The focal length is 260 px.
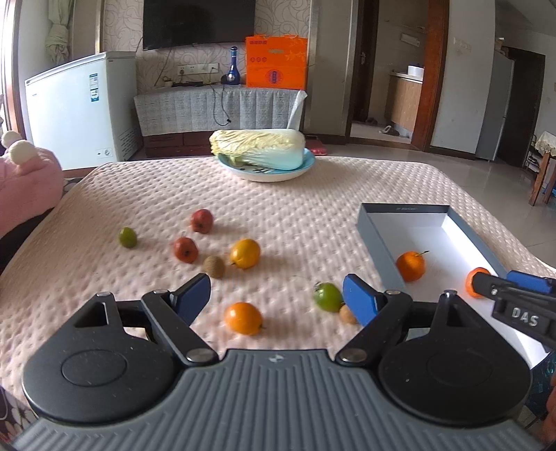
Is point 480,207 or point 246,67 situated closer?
point 480,207

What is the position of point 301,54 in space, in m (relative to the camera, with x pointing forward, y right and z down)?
(1.456, 0.157, -1.070)

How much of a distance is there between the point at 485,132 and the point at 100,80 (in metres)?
3.916

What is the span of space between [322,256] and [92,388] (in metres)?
0.305

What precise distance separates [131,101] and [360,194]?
194.7 centimetres

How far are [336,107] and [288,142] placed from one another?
186.3cm

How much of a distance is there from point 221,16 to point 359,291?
2179 millimetres

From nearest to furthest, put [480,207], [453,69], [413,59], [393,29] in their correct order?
[480,207] < [453,69] < [393,29] < [413,59]

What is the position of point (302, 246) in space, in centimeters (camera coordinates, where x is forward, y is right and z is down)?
(34.3, 3.3, 3.8)

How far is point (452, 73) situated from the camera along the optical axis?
1.915 meters

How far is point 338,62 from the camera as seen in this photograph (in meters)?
1.867

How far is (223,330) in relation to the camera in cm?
22.9

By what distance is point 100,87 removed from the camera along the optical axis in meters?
1.236

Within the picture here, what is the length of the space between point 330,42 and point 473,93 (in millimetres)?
1771

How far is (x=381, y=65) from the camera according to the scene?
293.3 centimetres

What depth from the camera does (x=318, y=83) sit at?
1953 millimetres

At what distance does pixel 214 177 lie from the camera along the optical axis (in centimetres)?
50.3

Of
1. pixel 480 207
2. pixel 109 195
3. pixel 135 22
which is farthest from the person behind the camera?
pixel 135 22

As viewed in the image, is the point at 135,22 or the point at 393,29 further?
the point at 393,29

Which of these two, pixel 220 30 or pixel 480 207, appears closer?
pixel 480 207

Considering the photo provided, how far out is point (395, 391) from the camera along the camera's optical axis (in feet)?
0.145

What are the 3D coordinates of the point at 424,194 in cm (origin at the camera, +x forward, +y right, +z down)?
(49.8, 31.7, -5.1)

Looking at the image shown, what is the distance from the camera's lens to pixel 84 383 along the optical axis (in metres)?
0.039
